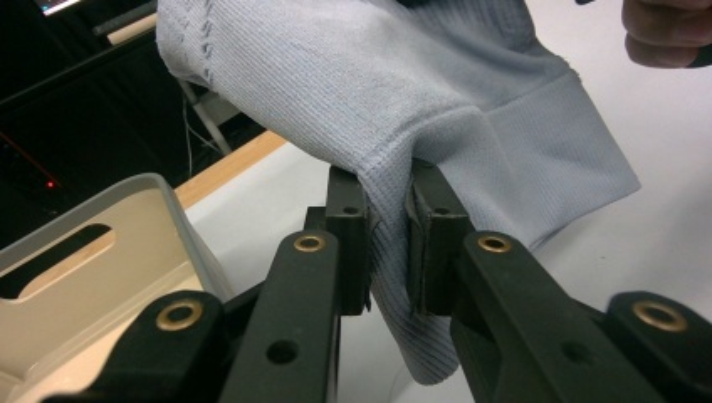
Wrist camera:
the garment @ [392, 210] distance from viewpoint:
9.9cm
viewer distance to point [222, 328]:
6.2cm
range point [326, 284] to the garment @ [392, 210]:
4.1cm
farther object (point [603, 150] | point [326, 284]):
Point [603, 150]
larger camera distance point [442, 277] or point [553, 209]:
Point [553, 209]
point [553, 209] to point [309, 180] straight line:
24.1cm
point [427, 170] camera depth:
10.4cm
